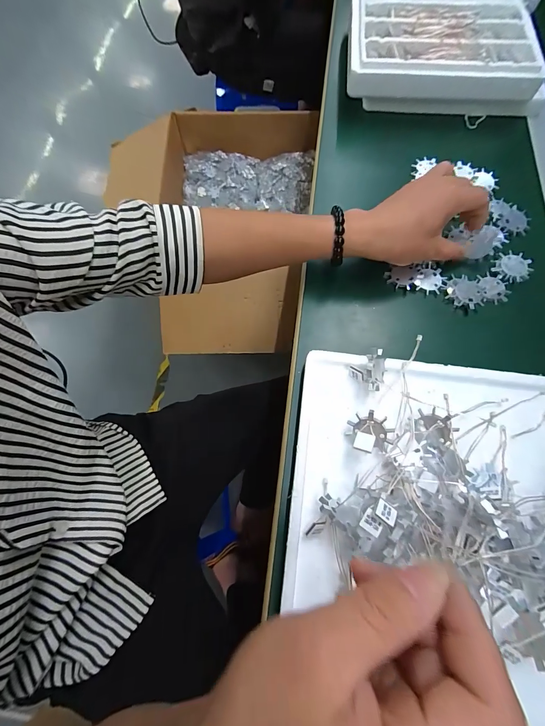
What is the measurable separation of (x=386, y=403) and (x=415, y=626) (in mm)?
195

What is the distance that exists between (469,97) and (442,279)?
0.975 feet

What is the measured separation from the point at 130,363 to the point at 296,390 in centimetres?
90.3

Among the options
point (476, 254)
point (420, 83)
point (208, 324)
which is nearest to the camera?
point (476, 254)

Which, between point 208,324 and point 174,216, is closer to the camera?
point 174,216

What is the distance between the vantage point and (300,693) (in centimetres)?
11.0

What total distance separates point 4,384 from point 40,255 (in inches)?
4.10

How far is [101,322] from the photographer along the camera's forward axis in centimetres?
99.4

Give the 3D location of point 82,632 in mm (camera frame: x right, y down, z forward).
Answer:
(-212, 301, 338)

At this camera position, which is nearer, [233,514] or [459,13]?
[459,13]

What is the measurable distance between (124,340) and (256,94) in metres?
0.918

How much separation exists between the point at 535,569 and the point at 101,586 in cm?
43.8

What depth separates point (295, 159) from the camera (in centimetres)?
85.1

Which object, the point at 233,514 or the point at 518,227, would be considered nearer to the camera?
the point at 518,227

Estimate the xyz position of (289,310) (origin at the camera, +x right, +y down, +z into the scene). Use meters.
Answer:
(0.036, -0.109, 0.631)

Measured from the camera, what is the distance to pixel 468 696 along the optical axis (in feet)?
0.337

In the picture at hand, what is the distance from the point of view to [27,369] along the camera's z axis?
0.238 metres

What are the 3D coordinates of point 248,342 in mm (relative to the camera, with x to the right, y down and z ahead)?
(-52, -44, 650)

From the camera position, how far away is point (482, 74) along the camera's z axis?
0.399m

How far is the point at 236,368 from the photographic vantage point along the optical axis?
3.586 ft

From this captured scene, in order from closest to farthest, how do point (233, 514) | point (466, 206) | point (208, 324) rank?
point (466, 206) < point (208, 324) < point (233, 514)

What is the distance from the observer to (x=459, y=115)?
1.473ft

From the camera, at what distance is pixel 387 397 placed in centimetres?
29.4
